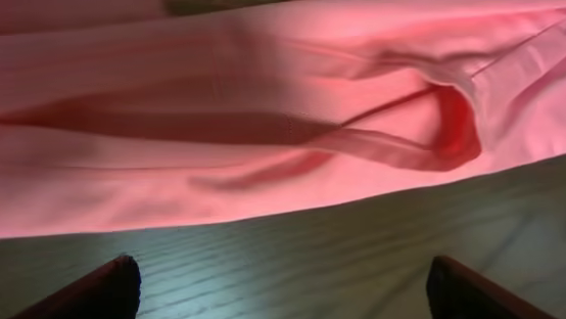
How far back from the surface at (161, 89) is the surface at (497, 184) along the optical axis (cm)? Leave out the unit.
9.7
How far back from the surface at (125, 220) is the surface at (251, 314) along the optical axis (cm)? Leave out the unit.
3.2
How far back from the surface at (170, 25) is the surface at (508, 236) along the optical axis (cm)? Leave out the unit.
11.2
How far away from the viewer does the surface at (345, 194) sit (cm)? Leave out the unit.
19.1
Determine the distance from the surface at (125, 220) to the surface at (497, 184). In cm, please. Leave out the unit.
25.1
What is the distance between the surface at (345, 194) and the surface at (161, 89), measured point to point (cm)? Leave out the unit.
11.3
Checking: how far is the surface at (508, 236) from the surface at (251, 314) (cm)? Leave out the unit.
20.9
